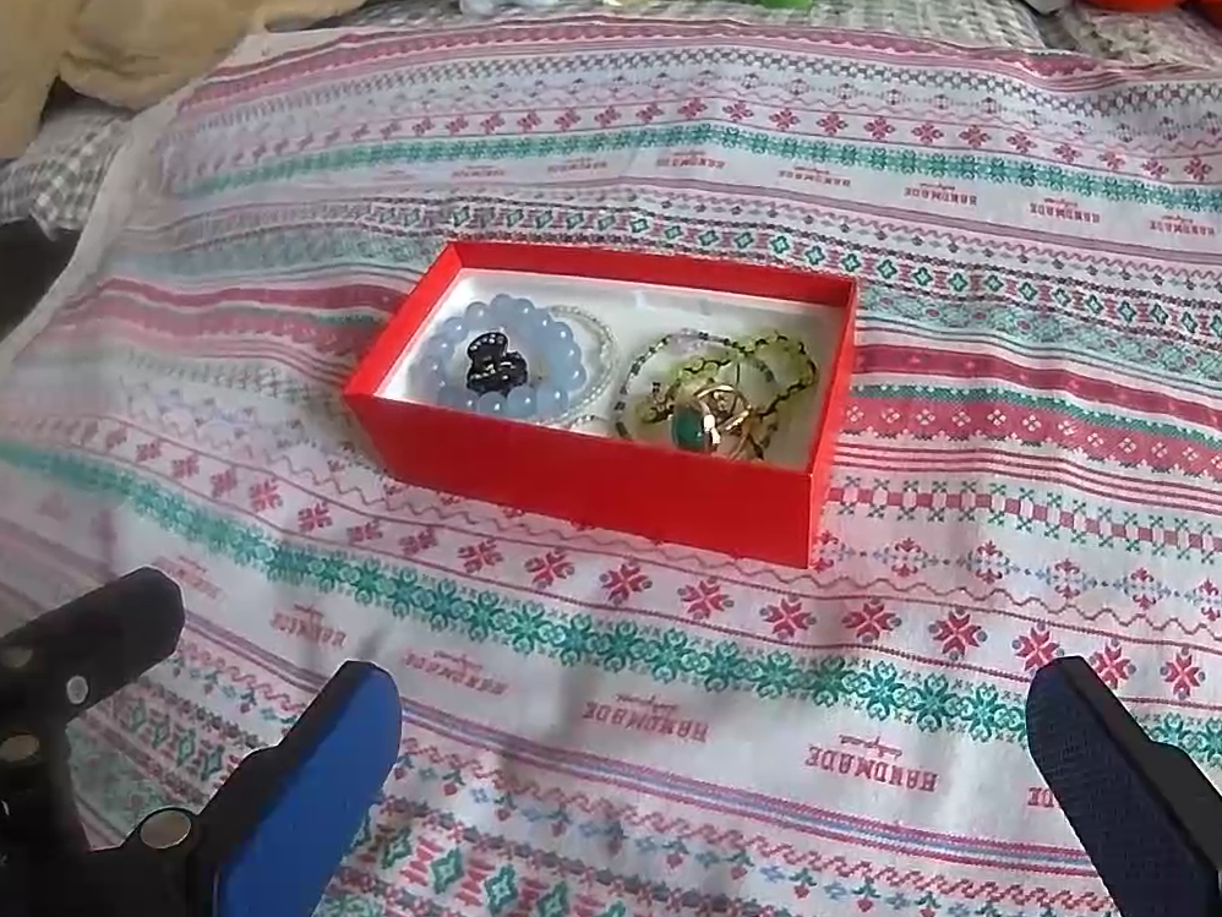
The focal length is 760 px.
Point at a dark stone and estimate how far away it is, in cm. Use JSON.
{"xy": [687, 425], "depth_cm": 23.8}
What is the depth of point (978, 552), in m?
0.248
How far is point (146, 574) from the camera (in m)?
0.115
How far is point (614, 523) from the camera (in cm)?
27.2
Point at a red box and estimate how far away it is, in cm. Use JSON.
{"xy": [590, 485], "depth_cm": 25.5}
